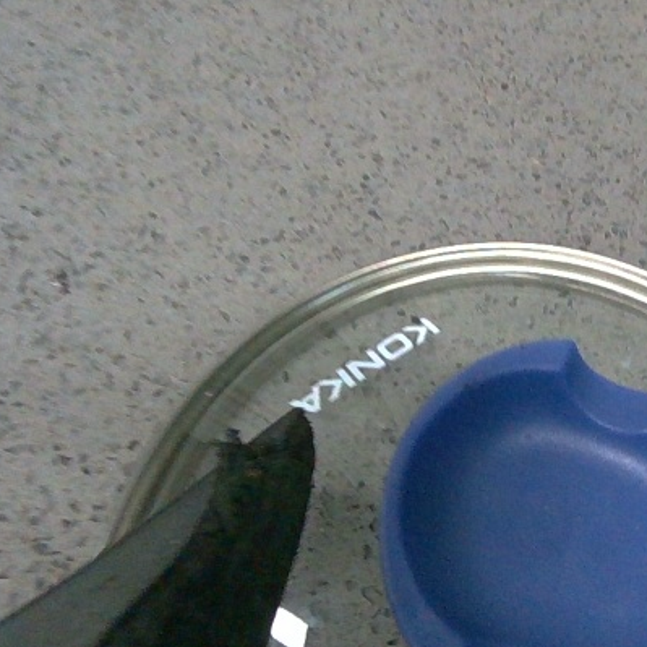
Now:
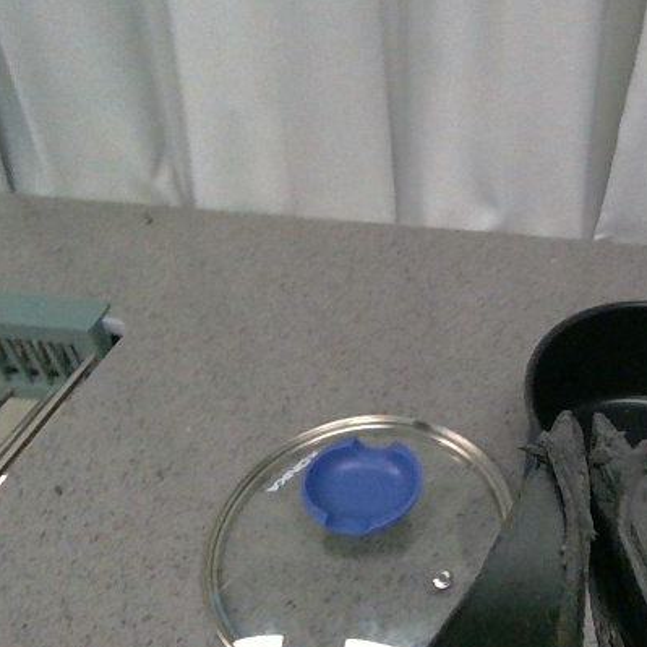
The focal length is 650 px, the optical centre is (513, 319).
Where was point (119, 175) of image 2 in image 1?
out of view
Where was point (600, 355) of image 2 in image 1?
out of view
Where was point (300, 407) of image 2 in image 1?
[403, 186]
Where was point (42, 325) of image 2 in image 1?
out of view
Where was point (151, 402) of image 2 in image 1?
[87, 104]
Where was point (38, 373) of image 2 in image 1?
out of view
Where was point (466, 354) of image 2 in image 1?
out of view
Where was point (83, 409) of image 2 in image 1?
out of view
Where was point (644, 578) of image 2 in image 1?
on the gripper
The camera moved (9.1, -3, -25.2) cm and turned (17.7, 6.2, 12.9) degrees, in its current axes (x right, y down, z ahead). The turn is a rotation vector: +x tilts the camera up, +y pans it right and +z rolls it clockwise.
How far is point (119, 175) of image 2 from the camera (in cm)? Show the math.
In image 1: out of view, so can't triangulate
Estimated depth ≈ 62.8 cm
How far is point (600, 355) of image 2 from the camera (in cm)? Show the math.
In image 1: out of view, so can't triangulate
Estimated depth ≈ 42.7 cm
